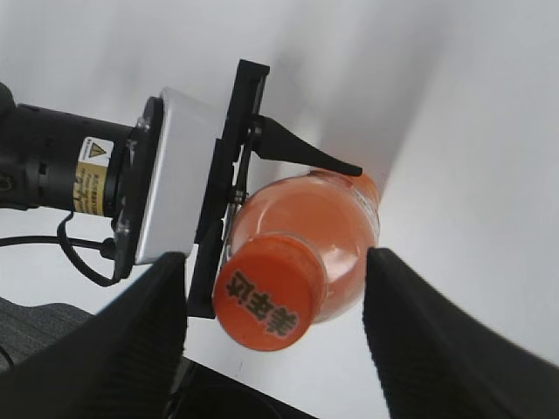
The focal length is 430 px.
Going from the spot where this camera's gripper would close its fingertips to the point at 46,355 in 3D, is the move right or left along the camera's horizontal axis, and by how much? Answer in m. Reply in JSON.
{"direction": "left", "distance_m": 0.038}

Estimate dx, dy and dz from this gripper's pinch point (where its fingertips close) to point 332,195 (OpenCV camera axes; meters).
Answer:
(0.020, -0.025, 0.040)

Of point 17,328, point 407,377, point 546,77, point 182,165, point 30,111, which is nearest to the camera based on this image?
point 407,377

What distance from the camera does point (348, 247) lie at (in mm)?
146

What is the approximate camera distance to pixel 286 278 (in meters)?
0.114

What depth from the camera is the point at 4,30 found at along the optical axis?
408mm

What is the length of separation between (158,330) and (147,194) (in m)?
0.092

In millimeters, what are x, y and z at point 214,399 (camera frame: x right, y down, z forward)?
(-73, 223, 468)

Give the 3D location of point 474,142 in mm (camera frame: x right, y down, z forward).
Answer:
(141, -37, 316)

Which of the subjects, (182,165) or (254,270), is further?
(182,165)

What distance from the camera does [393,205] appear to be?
335 millimetres

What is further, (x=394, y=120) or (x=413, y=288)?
(x=394, y=120)

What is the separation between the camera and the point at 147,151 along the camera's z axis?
0.174 m

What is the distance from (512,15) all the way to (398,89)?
8.8 centimetres

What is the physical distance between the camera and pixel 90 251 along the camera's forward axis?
405 millimetres

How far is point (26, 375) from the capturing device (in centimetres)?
6.6

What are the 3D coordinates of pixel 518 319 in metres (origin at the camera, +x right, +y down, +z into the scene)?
(0.177, 0.094, 0.322)

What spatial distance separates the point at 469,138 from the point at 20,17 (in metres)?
0.410

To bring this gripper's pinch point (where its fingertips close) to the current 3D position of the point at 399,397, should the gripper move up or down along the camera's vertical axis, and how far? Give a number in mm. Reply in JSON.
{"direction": "down", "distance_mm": 19}

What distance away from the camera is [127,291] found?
0.310 feet

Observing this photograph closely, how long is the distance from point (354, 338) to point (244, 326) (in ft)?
0.862

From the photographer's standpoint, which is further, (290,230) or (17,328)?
(17,328)

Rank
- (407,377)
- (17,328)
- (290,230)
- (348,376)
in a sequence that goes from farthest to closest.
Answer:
(17,328) → (348,376) → (290,230) → (407,377)

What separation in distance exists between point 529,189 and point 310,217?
0.234 m

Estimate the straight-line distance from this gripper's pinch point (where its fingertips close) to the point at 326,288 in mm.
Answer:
14

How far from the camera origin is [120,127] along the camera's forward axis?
9.62 inches

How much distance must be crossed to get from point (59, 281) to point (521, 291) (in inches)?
15.91
